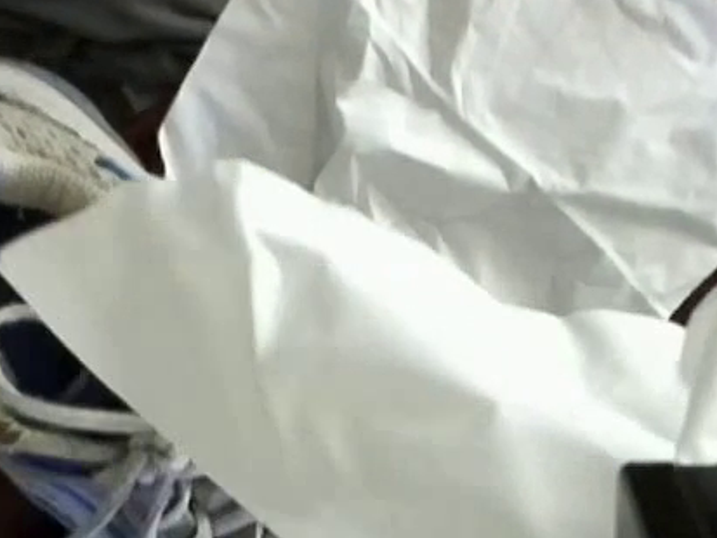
Operator: Which one is more distant from the lens: the spot at (136, 519) or the spot at (408, 406)?
Robot: spot at (136, 519)
Operator: Given the spot at (73, 4) and the tissue @ (412, 370), return the one closer to the camera.
Robot: tissue @ (412, 370)
Operator: Where along the depth axis is the spot at (462, 436), counting from the camera? Measure in centimetres.
Robot: 18.0
Operator: How far away from the viewer does the spot at (306, 280) sit? Measure in centimetres.
Robot: 19.3
Operator: If I'm looking through this camera, how far away is the spot at (375, 342)? Measure in centimetres.
Robot: 18.8
